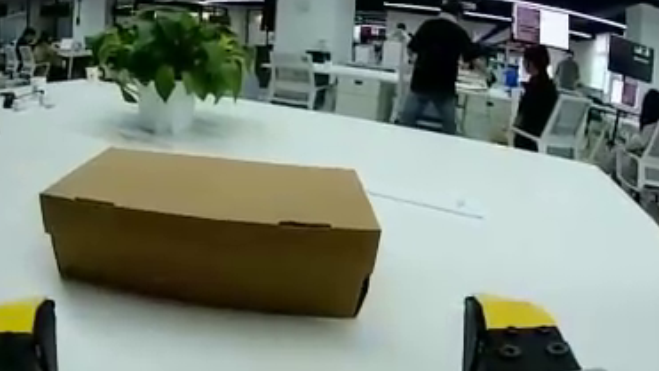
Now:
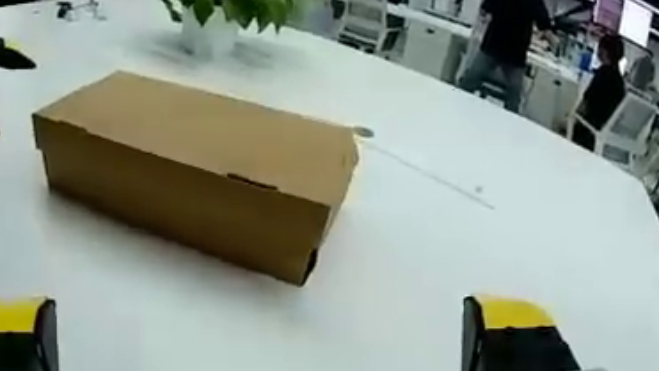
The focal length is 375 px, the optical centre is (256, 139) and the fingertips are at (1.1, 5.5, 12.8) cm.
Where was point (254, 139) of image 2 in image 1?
[277, 190]
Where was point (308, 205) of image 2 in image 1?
[359, 235]
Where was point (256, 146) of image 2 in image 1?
[283, 195]
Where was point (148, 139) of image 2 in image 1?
[176, 204]
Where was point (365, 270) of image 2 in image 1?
[398, 292]
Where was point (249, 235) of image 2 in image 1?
[296, 279]
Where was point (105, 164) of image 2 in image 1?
[126, 236]
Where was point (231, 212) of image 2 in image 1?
[269, 260]
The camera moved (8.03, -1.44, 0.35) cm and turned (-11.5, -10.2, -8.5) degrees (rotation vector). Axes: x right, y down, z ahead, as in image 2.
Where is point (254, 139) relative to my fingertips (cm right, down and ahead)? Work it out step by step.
Match in image 1: (277, 190)
Lens distortion: small
Corrected for the turn = (277, 190) rotated by (11.5, 10.2, 8.5) degrees = (343, 122)
Parallax in x = 343 − 254 = 89 px
Pixels from centre = 343 − 256 = 87 px
Depth = (focal length × move right − pixels from centre × move ahead) / parallax = (375 × 8.03 − 87 × 0.35) / 89 = (3011.25 − 30.45) / 89 = 2980.8 / 89 = 33.5 cm
Right of the camera = (x − centre x) × depth / focal length = (254 − 256) × 33.5 / 375 = -0.2 cm
Down from the camera = (y − centre y) × depth / focal length = (139 − 139) × 33.5 / 375 = 0.0 cm
Offset = (right, down, depth) − fingertips = (-0.2, 0.0, 33.5) − (1.1, 5.5, 12.8) = (-1.3, -5.5, 20.7) cm
Would the fingertips close on that exact spot? no
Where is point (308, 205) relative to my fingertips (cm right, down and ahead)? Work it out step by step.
Match in image 1: (359, 235)
Lens distortion: small
Corrected for the turn = (359, 235) rotated by (11.5, 10.2, 8.5) degrees = (419, 181)
Parallax in x = 419 − 308 = 111 px
Pixels from centre = 419 − 256 = 163 px
Depth = (focal length × move right − pixels from centre × move ahead) / parallax = (375 × 8.03 − 163 × 0.35) / 111 = (3011.25 − 57.05) / 111 = 2954.2 / 111 = 26.6 cm
Right of the camera = (x − centre x) × depth / focal length = (308 − 256) × 26.6 / 375 = 3.7 cm
Down from the camera = (y − centre y) × depth / focal length = (205 − 139) × 26.6 / 375 = 4.7 cm
Offset = (right, down, depth) − fingertips = (3.7, 4.7, 26.6) − (1.1, 5.5, 12.8) = (2.6, -0.8, 13.8) cm
Would the fingertips close on that exact spot? no
